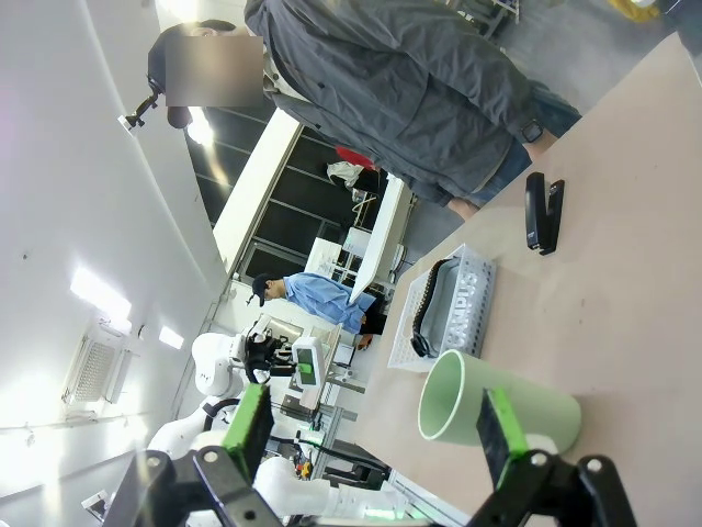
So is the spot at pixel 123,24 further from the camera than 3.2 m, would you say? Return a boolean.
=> false
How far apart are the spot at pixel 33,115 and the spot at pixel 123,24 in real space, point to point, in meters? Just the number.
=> 0.795
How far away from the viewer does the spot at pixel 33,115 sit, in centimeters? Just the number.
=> 138.4
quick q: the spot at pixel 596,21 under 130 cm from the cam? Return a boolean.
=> false
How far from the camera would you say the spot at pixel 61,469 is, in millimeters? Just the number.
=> 2230
